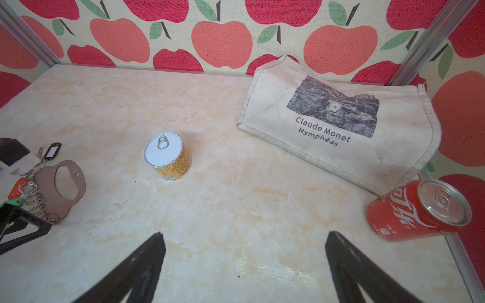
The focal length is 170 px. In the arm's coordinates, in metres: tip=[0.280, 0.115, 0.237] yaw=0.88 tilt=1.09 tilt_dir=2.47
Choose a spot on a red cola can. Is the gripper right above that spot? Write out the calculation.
Red cola can: at (417, 209)
Spot straight below the gripper: (250, 262)
Offset right in the picture ≈ 0.215 m
Offset up in the picture ≈ 0.045 m
Picture right, in the arm's axes = (cos(yaw), sin(yaw)) = (cos(0.88), sin(0.88)) = (0.637, 0.771)
Picture up, in the arm's axes = (-sin(yaw), cos(yaw)) = (-0.771, 0.637)
Move = offset right * picture right + offset up * picture up = 0.215 * (0.637, 0.771) + 0.045 * (-0.771, 0.637) = (0.102, 0.194) m
Target = tip + move = (0.280, 0.115) + (0.102, 0.194) = (0.382, 0.309) m
Distance to move = sqrt(0.102^2 + 0.194^2) = 0.219 m
Lined up (within 0.02 m)? 0.219 >= 0.02, so no
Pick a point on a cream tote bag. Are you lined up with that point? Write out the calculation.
Cream tote bag: at (341, 118)
Spot straight below the gripper: (250, 262)
Offset right in the picture ≈ 0.185 m
Offset up in the picture ≈ 0.214 m
Picture right, in the arm's axes = (cos(yaw), sin(yaw)) = (cos(0.88), sin(0.88)) = (0.637, 0.771)
Picture up, in the arm's axes = (-sin(yaw), cos(yaw)) = (-0.771, 0.637)
Move = offset right * picture right + offset up * picture up = 0.185 * (0.637, 0.771) + 0.214 * (-0.771, 0.637) = (-0.047, 0.279) m
Target = tip + move = (0.280, 0.115) + (-0.047, 0.279) = (0.233, 0.394) m
Distance to move = sqrt((-0.047)^2 + 0.279^2) = 0.283 m
Lined up (within 0.02 m)? 0.283 >= 0.02, so no
